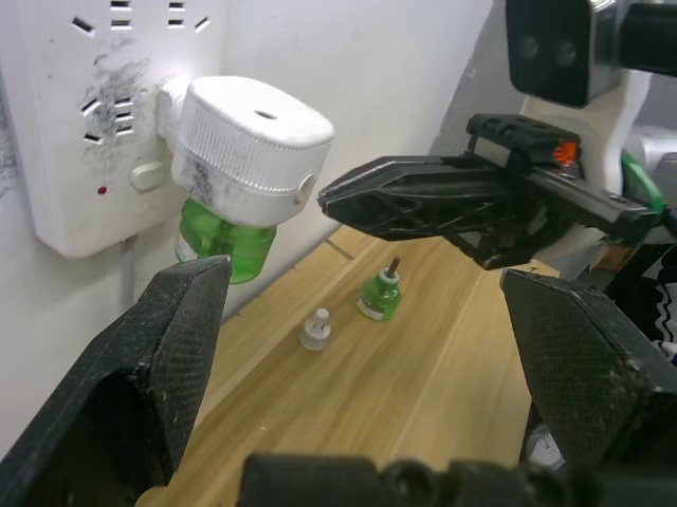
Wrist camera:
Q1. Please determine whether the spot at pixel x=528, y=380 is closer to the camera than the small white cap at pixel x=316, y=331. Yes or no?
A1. yes

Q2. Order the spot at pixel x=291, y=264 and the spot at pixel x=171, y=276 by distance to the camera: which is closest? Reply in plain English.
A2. Measured from the camera, the closer of the spot at pixel x=291, y=264 and the spot at pixel x=171, y=276 is the spot at pixel x=171, y=276.

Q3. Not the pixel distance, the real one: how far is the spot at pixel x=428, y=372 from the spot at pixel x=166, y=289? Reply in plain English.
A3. The distance of the spot at pixel x=428, y=372 from the spot at pixel x=166, y=289 is about 376 mm.

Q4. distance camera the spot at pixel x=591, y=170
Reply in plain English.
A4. The distance from the camera to the spot at pixel x=591, y=170 comes out to 171 mm.

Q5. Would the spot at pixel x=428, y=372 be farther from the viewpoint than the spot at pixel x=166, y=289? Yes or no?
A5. yes

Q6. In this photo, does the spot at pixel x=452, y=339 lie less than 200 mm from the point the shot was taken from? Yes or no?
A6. no

